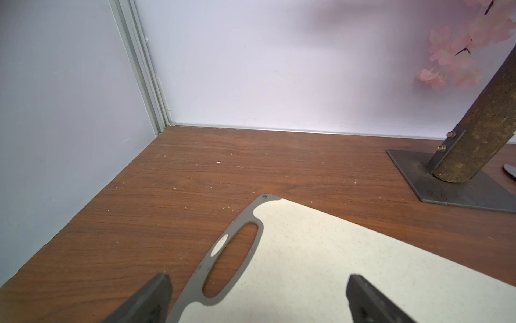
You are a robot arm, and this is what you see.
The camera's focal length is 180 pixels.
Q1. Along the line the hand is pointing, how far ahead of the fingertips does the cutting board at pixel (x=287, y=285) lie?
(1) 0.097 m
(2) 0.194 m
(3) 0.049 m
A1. 3

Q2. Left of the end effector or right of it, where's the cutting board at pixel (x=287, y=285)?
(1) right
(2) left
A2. 1

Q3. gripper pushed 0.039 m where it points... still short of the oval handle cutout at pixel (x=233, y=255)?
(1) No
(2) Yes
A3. 2

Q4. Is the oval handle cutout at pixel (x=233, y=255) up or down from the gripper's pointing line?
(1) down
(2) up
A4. 1

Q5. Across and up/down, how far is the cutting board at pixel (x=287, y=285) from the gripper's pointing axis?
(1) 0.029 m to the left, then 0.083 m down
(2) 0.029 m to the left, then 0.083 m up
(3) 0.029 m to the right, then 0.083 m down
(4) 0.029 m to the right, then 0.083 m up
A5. 3

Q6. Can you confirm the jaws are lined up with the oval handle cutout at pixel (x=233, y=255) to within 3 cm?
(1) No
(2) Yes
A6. 1

